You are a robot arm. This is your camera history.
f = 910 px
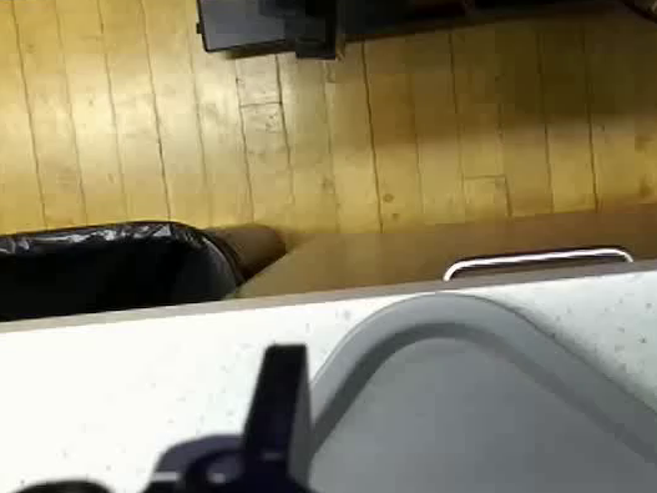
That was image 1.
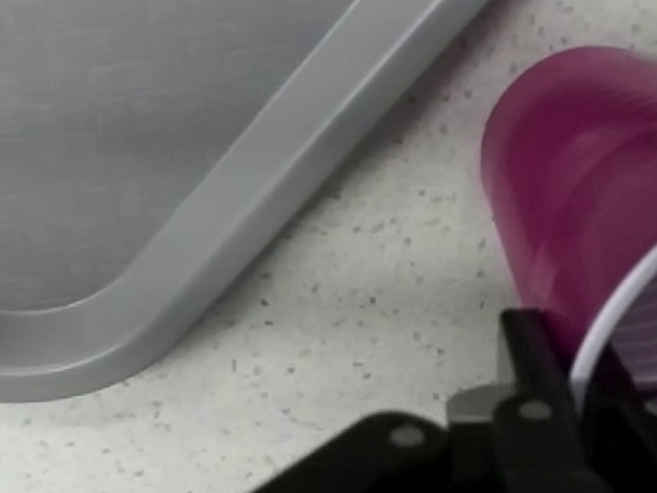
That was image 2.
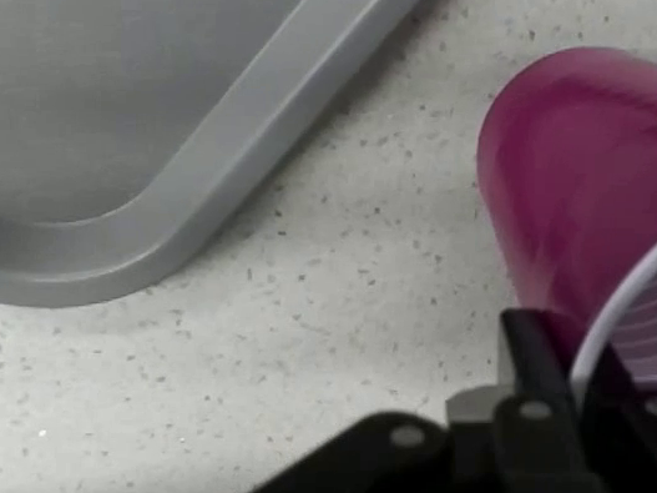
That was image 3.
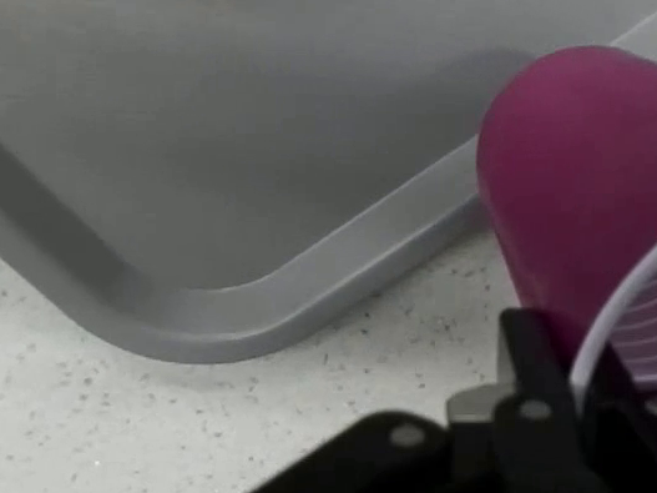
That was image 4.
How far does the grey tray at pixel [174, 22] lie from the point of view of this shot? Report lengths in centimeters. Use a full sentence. From where the picture was taken, the grey tray at pixel [174, 22] is about 26 centimeters away.
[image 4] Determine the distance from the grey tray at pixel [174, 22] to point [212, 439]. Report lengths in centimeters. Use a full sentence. The Euclidean distance from the grey tray at pixel [174, 22] to point [212, 439] measures 16 centimeters.
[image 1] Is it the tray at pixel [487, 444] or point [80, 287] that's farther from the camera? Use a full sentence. Of the pair the tray at pixel [487, 444] and point [80, 287], the one farther out is point [80, 287].
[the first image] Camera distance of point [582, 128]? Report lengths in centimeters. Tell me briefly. Looking through the camera, point [582, 128] is about 120 centimeters away.
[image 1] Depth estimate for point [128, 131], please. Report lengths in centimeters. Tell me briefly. The distance between the lens and point [128, 131] is 127 centimeters.
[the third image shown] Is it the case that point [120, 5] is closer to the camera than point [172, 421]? yes
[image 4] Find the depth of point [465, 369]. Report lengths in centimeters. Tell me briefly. Along the camera's viewing axis, point [465, 369] is 35 centimeters out.
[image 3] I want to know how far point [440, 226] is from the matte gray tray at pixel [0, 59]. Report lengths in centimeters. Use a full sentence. The actual distance between point [440, 226] and the matte gray tray at pixel [0, 59] is close to 14 centimeters.
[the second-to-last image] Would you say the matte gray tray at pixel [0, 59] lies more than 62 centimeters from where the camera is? no
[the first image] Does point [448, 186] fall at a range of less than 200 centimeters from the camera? yes
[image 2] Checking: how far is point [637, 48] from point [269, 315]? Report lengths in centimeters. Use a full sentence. Point [269, 315] lies at a distance from point [637, 48] of about 13 centimeters.
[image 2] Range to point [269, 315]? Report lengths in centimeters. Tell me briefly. The range from the camera to point [269, 315] is 27 centimeters.
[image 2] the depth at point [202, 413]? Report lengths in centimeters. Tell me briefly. The distance from the camera to point [202, 413] is 29 centimeters.
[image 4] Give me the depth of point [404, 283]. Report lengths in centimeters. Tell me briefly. The range from the camera to point [404, 283] is 33 centimeters.
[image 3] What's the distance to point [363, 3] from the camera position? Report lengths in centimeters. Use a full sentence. The distance between the camera and point [363, 3] comes out to 24 centimeters.
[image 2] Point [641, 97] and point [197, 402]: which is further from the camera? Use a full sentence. Of point [641, 97] and point [197, 402], the more distant from the viewpoint is point [197, 402].
